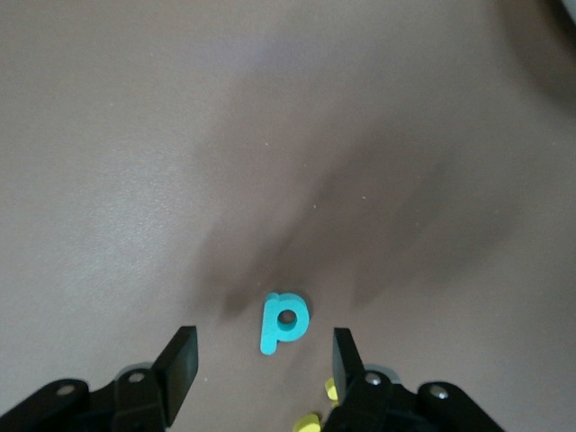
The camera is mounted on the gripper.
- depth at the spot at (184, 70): 6.6 in
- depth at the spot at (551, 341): 8.1 in
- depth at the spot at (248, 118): 6.9 in
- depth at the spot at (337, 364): 5.5 in
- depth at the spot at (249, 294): 7.4 in
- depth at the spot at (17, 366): 7.2 in
